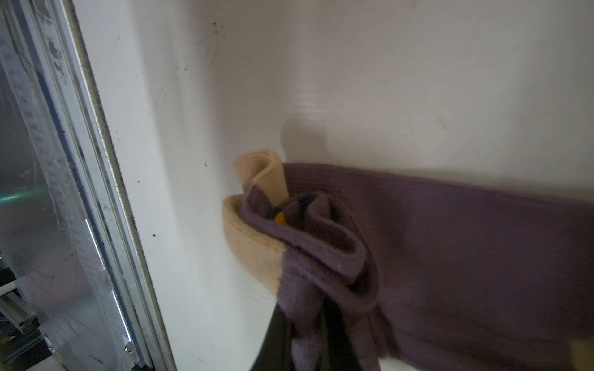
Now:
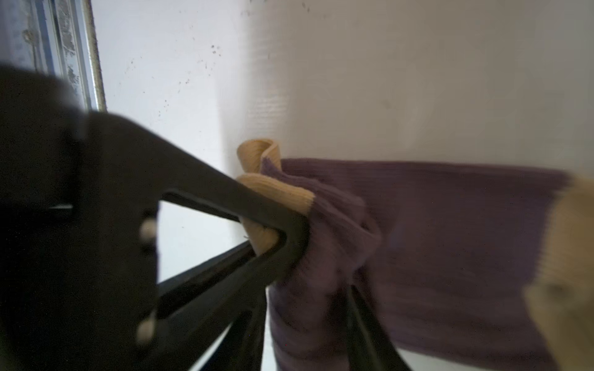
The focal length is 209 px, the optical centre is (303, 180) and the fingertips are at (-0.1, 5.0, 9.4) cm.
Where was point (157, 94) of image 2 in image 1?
[151, 80]
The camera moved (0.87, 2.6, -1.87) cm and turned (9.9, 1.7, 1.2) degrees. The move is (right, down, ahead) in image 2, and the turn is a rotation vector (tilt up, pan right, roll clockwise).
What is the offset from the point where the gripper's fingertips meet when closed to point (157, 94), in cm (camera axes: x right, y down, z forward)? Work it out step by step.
In image 1: (151, 80)
Lens distortion: small
With the camera's turn undone = (151, 80) rotated by (-9.9, -1.7, -1.2) degrees = (150, 123)
Disparity in y = 123 - 94 = 29 px
Pixels from centre = 123 - 180 = -57 px
Depth = (focal length * move down - pixels from centre * move ahead) / disparity = (209 * 2.6 - (-57) * (-1.87)) / 29 = (543.4 - 106.59) / 29 = 436.81 / 29 = 15.1 cm
Right of the camera: about -10.7 cm
Down from the camera: about -5.8 cm
From the fingertips = (right, down, depth) - fingertips = (-10.7, -5.8, 15.1) - (-0.1, 5.0, 9.4) = (-10.6, -10.8, 5.7) cm
Between the fingers? no
